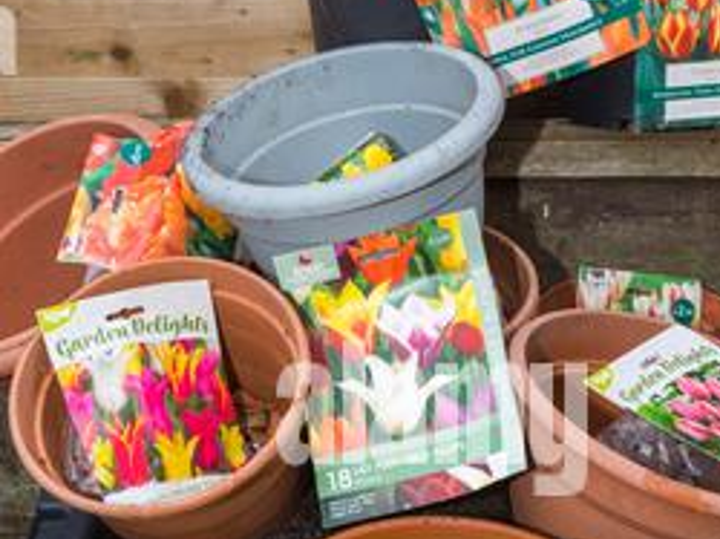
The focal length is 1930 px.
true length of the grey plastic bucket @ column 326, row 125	0.2 m
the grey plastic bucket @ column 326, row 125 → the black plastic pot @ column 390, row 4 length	0.1 m
